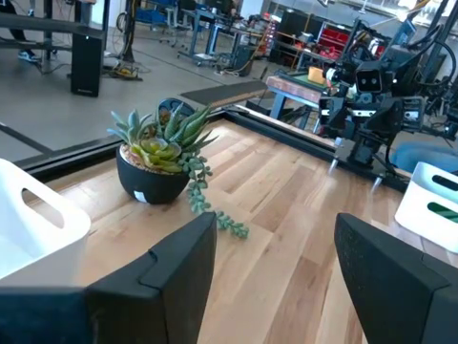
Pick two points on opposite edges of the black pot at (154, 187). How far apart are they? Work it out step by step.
Physical span ≈ 7.8 cm
Opposite edges: (118, 170), (178, 193)
Apparent span = √((178 − 118)² + (193 − 170)²) = 64 px
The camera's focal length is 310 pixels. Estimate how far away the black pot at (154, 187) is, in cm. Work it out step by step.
Distance = focal length × physical span / apparent span = 310 × 7.8 / 64 = 37.8 cm
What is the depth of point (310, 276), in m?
0.37
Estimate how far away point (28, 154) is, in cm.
205.8
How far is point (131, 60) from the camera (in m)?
4.67
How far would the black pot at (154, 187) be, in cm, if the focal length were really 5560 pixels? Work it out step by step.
Distance = focal length × physical span / apparent span = 5560 × 7.8 / 64 = 677.6 cm
